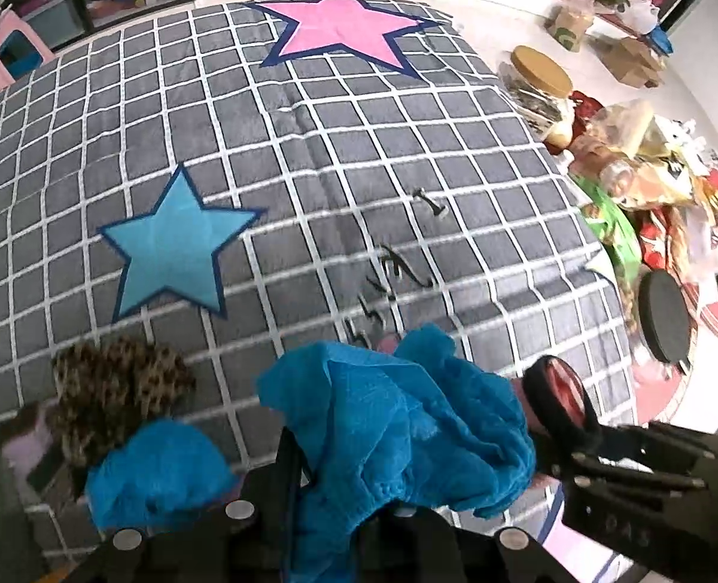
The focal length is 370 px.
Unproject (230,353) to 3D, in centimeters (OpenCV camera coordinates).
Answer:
(-8.4, 4.0, 22.9)

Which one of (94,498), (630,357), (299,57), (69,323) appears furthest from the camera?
(299,57)

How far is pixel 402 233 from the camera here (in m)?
0.28

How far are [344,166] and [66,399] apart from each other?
260mm

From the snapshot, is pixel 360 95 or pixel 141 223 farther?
pixel 360 95

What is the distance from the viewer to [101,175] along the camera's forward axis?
0.25 meters

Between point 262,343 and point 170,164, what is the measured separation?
0.558 feet

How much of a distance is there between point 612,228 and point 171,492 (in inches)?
23.29

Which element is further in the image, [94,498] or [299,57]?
[299,57]

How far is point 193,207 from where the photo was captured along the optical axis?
0.26 metres

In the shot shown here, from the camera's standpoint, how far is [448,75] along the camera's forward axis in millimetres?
347

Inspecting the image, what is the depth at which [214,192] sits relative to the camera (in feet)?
0.86

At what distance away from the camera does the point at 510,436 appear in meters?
0.10

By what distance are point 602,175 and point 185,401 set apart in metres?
0.64

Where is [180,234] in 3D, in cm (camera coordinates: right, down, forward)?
(-12.9, -4.6, 24.7)

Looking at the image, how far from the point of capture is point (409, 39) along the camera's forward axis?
36.2 centimetres

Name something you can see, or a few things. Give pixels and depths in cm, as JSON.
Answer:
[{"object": "fluffy blue cloth", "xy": [404, 423], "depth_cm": 8.4}]

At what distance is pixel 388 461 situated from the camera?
7.7 centimetres
